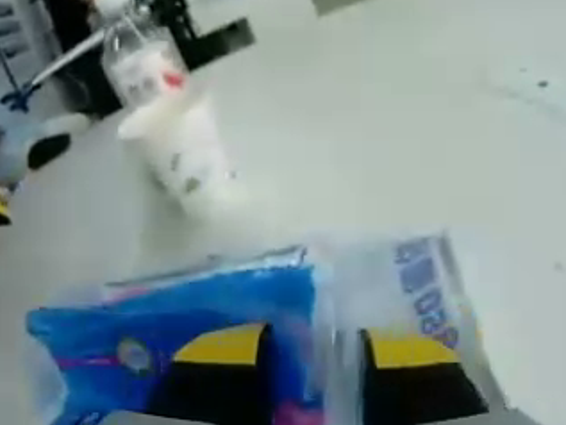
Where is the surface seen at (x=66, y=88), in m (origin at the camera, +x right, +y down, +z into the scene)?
(-2.701, -1.426, 3.953)

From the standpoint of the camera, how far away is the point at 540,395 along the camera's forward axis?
103 millimetres

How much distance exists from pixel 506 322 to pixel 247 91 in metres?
0.392

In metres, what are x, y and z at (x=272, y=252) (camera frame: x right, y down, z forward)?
(-0.006, 0.021, 0.197)

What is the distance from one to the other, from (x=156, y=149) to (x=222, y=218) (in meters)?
0.069

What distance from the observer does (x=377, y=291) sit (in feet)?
0.508

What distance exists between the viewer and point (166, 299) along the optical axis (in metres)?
0.132

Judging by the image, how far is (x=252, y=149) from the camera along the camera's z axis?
0.324 m

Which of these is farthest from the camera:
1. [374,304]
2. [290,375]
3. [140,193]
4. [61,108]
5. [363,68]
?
[61,108]

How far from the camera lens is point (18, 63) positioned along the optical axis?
2967 millimetres

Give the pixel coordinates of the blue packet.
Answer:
(179, 340)

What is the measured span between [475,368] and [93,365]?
149 mm

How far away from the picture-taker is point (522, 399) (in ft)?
0.345

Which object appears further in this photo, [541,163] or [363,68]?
[363,68]

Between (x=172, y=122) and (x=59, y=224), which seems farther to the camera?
(x=59, y=224)

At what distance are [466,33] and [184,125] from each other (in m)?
0.350

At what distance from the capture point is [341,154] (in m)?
0.267

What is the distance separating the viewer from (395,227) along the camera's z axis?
197mm
